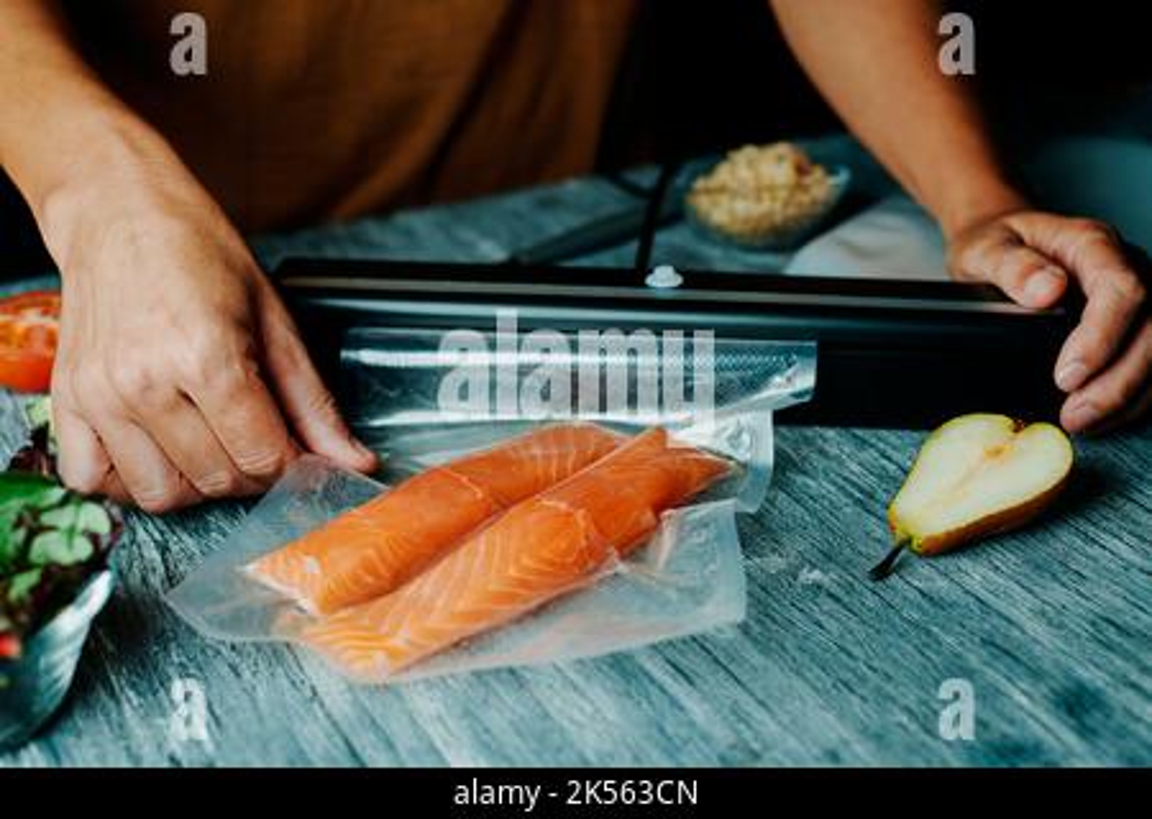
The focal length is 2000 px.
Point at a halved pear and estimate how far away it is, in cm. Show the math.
Pixel: (979, 482)
Edges: (889, 525), (1066, 438)
Size in the image = sqrt((1066 - 889)^2 + (525 - 438)^2) = 197 px
True size: about 8.0 cm
Depth = focal length * true size / size in the image = 2000 * 8.0 / 197 = 81.2 cm
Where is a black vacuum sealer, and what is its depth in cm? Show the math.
Pixel: (835, 313)
Edges: (275, 275), (1050, 359)
Size in the image = sqrt((1050 - 275)^2 + (359 - 275)^2) = 780 px
True size: about 33.8 cm
Depth = focal length * true size / size in the image = 2000 * 33.8 / 780 = 86.7 cm
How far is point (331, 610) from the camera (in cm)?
76.7
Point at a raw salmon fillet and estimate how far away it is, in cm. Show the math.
Pixel: (520, 556)
Edges: (336, 664), (720, 459)
Size in the image = sqrt((720 - 336)^2 + (664 - 459)^2) = 435 px
True size: about 16.7 cm
Depth = focal length * true size / size in the image = 2000 * 16.7 / 435 = 76.8 cm
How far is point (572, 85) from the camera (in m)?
1.243
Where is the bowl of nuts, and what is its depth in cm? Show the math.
Pixel: (764, 195)
Edges: (684, 206), (846, 188)
Size in the image = sqrt((846 - 684)^2 + (206 - 188)^2) = 163 px
True size: about 8.6 cm
Depth = focal length * true size / size in the image = 2000 * 8.6 / 163 = 105.5 cm
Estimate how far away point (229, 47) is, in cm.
108.5
